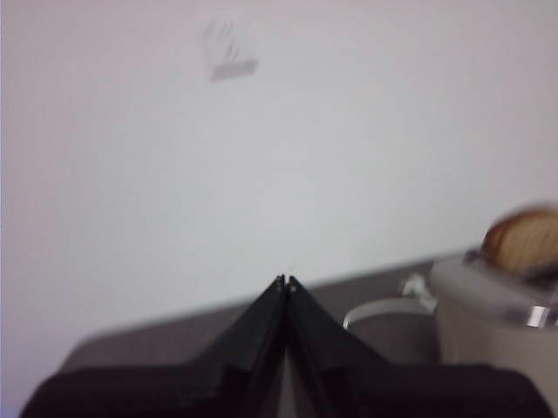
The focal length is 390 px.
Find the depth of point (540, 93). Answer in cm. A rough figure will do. 85 cm.
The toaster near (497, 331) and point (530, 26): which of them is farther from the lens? Point (530, 26).
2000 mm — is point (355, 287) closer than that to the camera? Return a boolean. True
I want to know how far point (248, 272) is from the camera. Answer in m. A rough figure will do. 0.82 m.
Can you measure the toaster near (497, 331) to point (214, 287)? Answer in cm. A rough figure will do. 59 cm.
